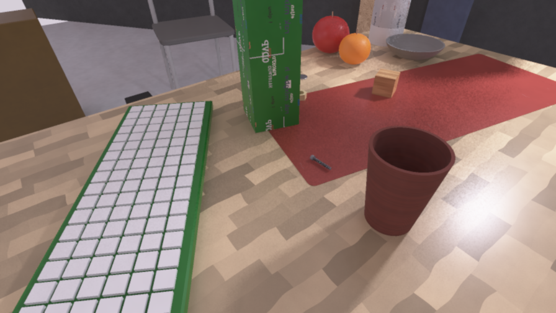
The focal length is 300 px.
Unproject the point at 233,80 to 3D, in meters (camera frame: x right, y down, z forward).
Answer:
(-0.085, -0.144, 0.565)

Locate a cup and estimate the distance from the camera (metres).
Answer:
(400, 187), 0.239 metres

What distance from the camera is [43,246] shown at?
0.286m

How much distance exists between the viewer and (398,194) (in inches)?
9.65

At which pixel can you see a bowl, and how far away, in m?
(414, 45), 0.667 m

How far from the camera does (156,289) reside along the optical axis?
0.766 feet

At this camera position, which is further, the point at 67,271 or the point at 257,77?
the point at 257,77

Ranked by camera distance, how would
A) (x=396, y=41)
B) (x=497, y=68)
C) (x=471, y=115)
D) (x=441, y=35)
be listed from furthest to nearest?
(x=441, y=35)
(x=396, y=41)
(x=497, y=68)
(x=471, y=115)

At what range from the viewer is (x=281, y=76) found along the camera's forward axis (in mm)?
385

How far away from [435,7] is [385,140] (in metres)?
2.475

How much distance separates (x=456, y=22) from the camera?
2.154 m

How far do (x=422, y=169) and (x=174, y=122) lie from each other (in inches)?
12.66

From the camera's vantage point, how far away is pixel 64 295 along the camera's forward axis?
231 millimetres

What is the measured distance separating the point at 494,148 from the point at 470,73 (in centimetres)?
24.6

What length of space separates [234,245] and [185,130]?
192mm

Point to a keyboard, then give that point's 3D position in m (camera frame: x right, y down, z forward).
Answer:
(131,220), at (-0.140, 0.061, 0.286)

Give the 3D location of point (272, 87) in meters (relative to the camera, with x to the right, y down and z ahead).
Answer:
(-0.008, -0.090, 0.390)

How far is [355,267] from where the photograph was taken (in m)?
0.263

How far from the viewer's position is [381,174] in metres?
0.244

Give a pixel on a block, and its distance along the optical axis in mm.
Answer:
(385, 82), 489 mm

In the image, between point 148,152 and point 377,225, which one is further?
point 148,152
